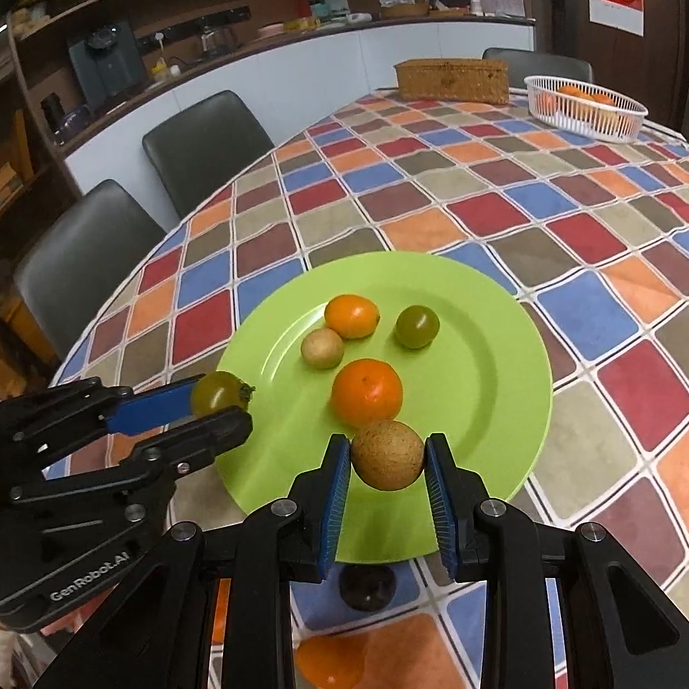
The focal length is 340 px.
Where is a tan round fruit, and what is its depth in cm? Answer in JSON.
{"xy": [386, 450], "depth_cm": 10.8}
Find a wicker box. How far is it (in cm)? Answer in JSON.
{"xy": [441, 79], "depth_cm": 55.7}
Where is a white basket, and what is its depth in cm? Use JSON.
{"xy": [616, 124], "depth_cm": 40.7}
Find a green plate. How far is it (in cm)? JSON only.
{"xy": [478, 386], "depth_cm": 19.9}
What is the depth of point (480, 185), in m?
0.34
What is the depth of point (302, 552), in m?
0.07
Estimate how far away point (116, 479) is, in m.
0.08
